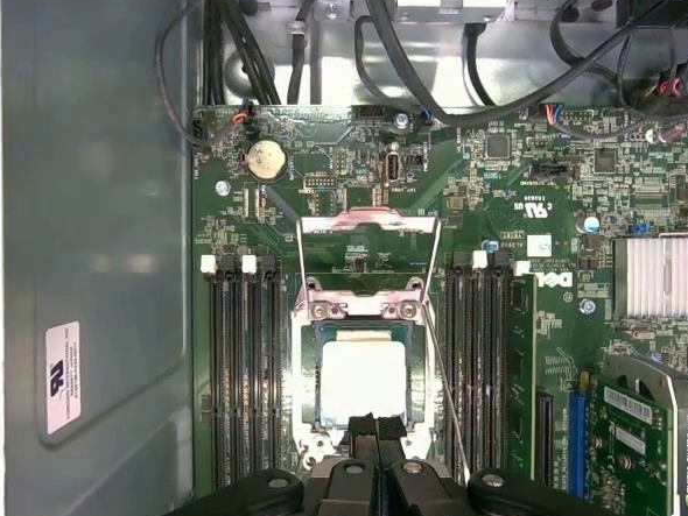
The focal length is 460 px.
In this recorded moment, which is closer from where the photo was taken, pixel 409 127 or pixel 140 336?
pixel 140 336

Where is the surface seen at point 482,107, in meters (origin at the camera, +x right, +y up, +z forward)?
(0.075, 0.081, 0.247)

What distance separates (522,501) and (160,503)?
0.604 feet

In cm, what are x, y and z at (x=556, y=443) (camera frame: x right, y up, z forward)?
(11.6, -10.1, 24.8)

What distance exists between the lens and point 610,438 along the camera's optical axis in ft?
0.70

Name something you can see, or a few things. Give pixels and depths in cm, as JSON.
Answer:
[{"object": "cpu", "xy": [363, 376], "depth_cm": 24.0}]

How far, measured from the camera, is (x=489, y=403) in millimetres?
246

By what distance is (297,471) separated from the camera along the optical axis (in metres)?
0.25

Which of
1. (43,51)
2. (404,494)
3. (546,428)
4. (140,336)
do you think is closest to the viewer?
(404,494)

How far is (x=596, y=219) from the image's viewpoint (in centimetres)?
23.9

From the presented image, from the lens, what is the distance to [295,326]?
247mm

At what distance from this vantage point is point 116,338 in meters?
0.17

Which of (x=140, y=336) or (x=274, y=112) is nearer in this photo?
(x=140, y=336)

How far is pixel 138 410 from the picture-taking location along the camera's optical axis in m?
0.19

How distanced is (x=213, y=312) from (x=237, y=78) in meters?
0.13

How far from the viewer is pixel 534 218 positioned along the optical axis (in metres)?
0.25

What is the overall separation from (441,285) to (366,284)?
0.04 metres

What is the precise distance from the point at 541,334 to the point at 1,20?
253 mm
